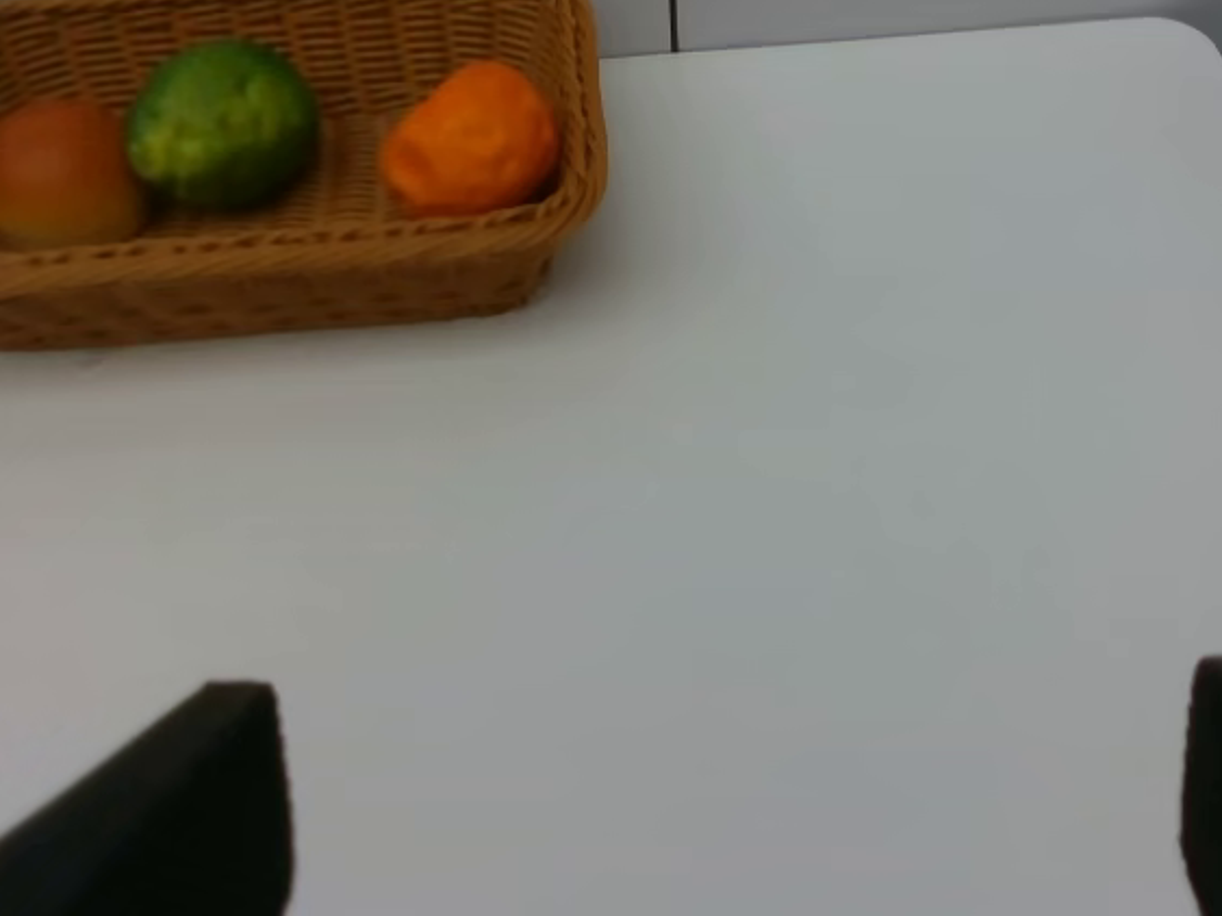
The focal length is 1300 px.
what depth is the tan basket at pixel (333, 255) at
48.6 centimetres.
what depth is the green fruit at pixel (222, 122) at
55.2 centimetres.
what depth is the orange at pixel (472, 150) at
51.4 centimetres.
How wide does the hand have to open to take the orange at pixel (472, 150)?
7.3 centimetres.
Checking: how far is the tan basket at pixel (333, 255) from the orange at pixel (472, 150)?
7.0 centimetres.
